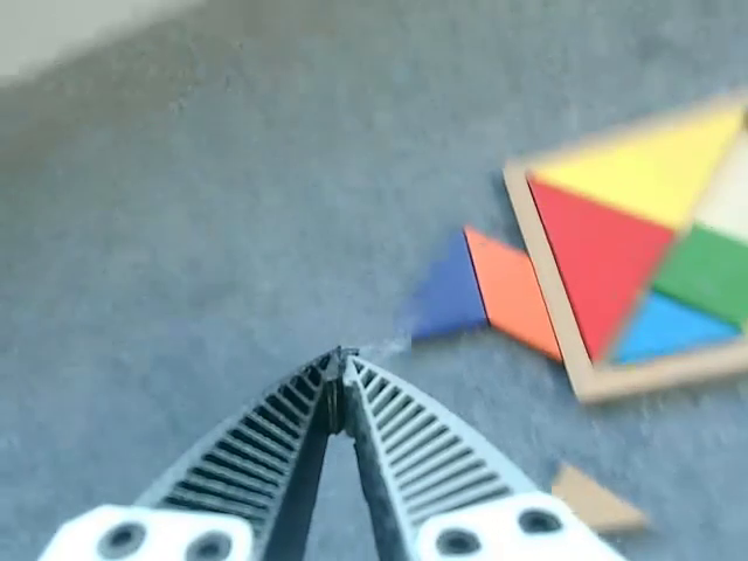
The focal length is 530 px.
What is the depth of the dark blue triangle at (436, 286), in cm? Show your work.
Real size ≈ 2.9 cm
Opposite edges: (416, 292), (475, 277)
Size in pixels = √((475 − 416)² + (292 − 277)²) = 61 px
Distance from the camera = focal length × real size / size in pixels = 530 × 2.9 / 61 = 25.2 cm
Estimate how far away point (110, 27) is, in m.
0.445
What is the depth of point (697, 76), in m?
0.255
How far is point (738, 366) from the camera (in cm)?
19.5
